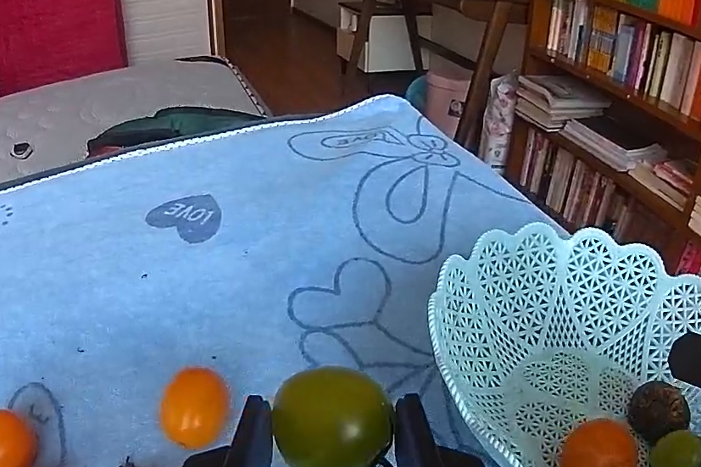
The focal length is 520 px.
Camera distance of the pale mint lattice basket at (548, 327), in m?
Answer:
0.306 m.
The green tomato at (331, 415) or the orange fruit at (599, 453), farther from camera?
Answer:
The orange fruit.
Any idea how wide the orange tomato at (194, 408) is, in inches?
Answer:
1.3 in.
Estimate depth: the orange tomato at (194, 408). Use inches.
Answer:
9.6 in.
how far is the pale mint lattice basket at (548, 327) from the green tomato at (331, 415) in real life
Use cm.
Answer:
23.4 cm.
